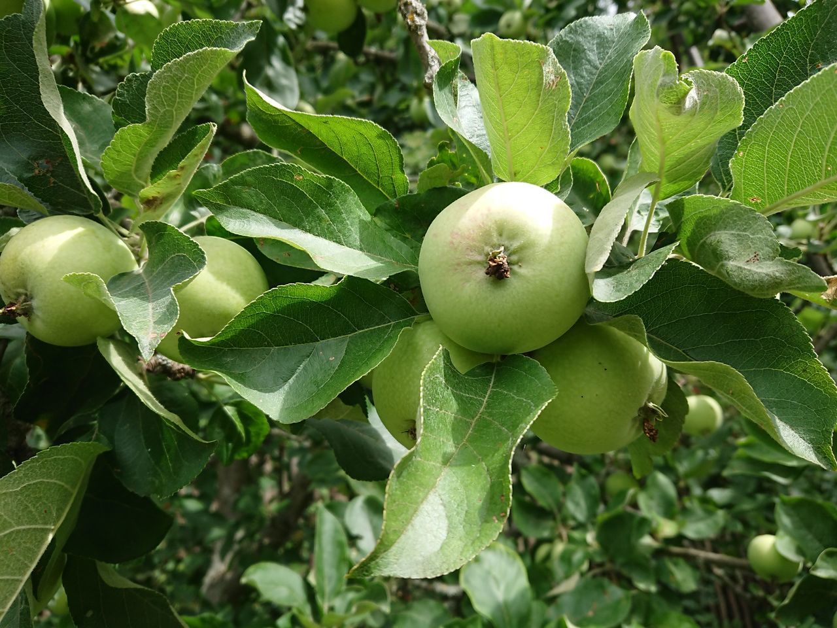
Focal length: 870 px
From where the picture was taken, the green leaf @ (304, 344) is about 31.4 cm away.
The straight-line distance between the green apple @ (504, 269) and the green leaf @ (304, 344) is 7.9 cm.
Looking at the spot at pixel (239, 439) and the spot at pixel (42, 282), what sits nearer the lens is the spot at pixel (42, 282).
From the lens, the green apple @ (504, 269) is about 28.8 cm away.
The scene depth at the spot at pixel (834, 149) is 28.2 cm.
The 3D distance between the spot at pixel (42, 282) and the spot at pixel (239, 439) comes to 16.9 cm.
